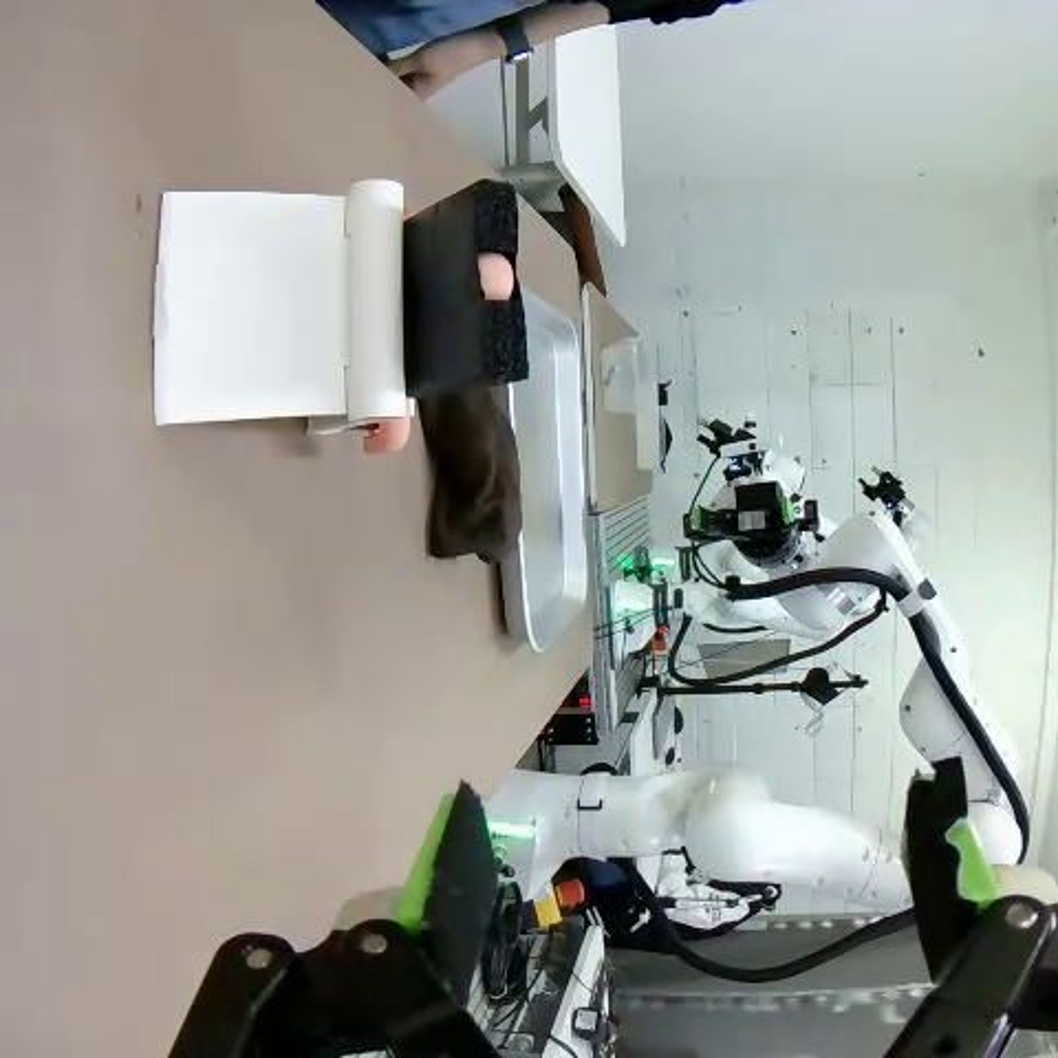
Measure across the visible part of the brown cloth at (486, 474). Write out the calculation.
Physical span ≈ 6.9 cm
Edge pixels: (434, 478), (520, 472)
Span in the image = √((520 − 434)² + (478 − 472)²) = 86 px
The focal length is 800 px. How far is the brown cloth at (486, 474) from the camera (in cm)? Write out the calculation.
Depth = focal length × physical span ÷ span in the image = 800 × 6.9 ÷ 86 = 64.2 cm
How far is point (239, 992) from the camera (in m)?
0.08
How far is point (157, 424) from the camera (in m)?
0.29
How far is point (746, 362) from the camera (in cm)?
379.8
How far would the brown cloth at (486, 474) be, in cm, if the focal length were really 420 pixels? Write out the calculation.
Depth = focal length × physical span ÷ span in the image = 420 × 6.9 ÷ 86 = 33.7 cm
